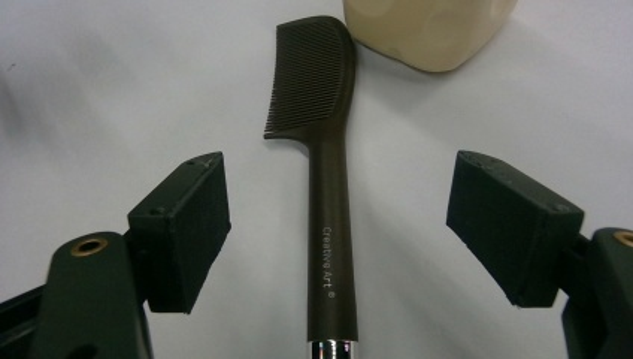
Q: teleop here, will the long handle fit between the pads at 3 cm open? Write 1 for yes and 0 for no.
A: 1
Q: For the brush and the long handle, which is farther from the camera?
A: brush
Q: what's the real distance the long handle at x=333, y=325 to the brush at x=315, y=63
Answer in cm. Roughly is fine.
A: 15
